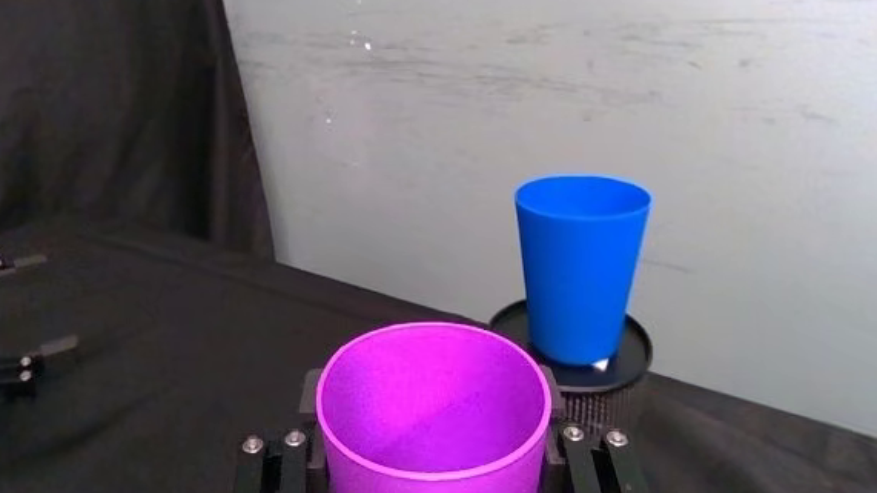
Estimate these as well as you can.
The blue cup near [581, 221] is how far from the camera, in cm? 26.4
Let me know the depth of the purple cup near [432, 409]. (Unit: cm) 16.3
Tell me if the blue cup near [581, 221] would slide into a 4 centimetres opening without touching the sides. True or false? False
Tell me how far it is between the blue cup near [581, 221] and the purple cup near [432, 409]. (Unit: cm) 13.4
